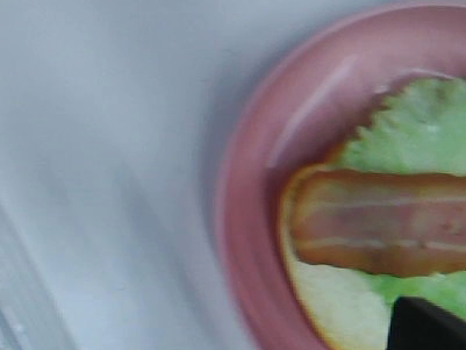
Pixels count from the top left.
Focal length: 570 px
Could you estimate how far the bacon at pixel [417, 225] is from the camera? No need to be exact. Around 25 centimetres.
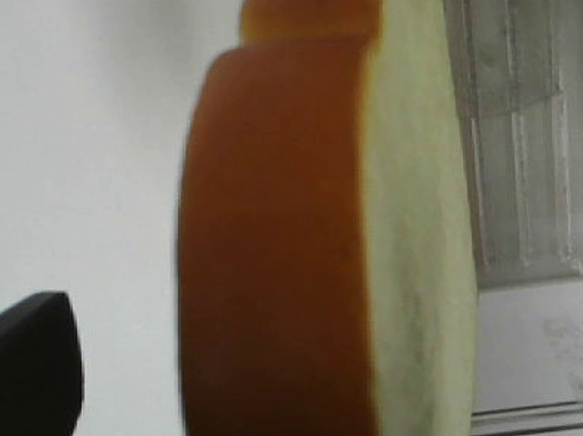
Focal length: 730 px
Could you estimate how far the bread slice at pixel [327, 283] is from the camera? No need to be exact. Around 7 centimetres.
